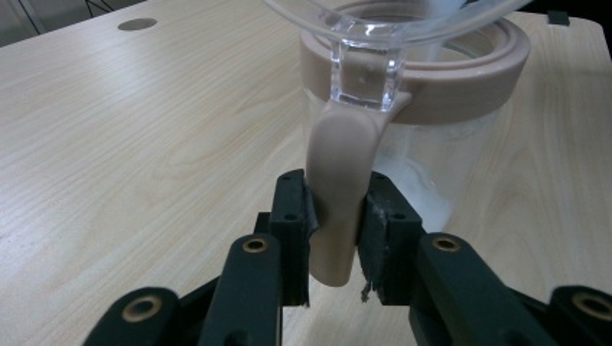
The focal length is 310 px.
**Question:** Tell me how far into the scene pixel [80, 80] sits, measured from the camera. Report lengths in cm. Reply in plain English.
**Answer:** Looks like 29.7 centimeters.

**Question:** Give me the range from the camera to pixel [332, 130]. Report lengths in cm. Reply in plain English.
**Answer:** The depth is 6.6 centimeters.

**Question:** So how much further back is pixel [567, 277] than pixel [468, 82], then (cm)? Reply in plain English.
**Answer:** 6.9 centimeters, approximately.

